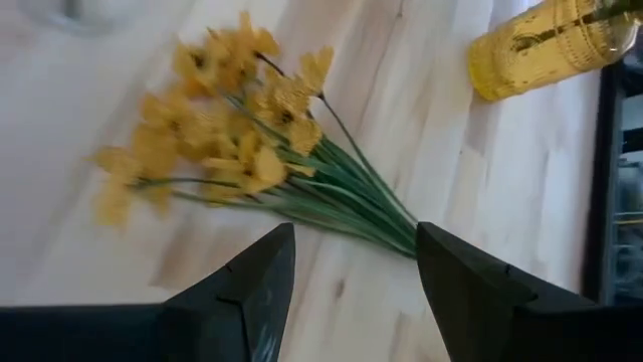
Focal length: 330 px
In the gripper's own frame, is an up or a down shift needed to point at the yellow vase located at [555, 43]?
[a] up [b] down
a
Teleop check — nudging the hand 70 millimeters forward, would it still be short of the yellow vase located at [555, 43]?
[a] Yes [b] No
a
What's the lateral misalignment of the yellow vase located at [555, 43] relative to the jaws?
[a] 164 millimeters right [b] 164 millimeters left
a
